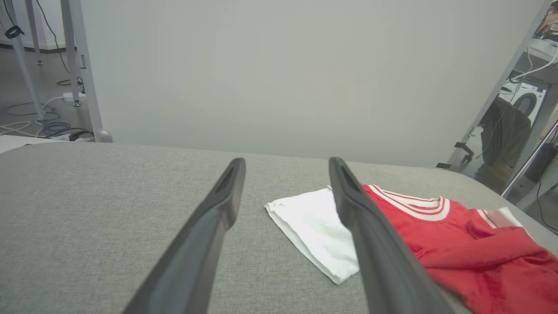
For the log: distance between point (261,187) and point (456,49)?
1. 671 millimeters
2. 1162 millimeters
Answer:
1
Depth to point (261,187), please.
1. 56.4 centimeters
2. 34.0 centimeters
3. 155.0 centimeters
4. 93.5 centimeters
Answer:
2
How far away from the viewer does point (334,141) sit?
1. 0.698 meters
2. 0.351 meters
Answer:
1
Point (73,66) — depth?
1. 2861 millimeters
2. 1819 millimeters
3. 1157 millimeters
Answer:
3
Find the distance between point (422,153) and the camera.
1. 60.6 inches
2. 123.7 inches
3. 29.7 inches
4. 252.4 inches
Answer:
3
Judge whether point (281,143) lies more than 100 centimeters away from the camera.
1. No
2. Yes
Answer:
1
